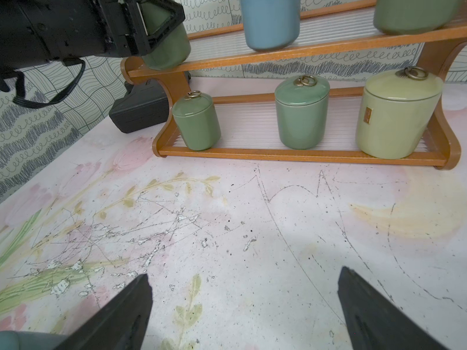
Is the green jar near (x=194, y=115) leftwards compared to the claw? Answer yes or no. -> yes
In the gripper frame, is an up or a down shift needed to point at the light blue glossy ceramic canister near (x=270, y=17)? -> up
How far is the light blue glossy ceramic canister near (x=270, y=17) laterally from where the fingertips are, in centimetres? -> 2.9 cm to the right
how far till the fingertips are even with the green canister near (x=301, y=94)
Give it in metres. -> 0.229 m
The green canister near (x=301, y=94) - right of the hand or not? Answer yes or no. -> yes
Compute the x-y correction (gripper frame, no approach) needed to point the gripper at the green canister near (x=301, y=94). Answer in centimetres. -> 7.9 cm to the right / 5.5 cm up
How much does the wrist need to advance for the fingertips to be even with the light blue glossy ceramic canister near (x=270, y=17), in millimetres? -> 219 mm
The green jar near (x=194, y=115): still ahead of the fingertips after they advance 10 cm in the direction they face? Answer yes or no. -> yes
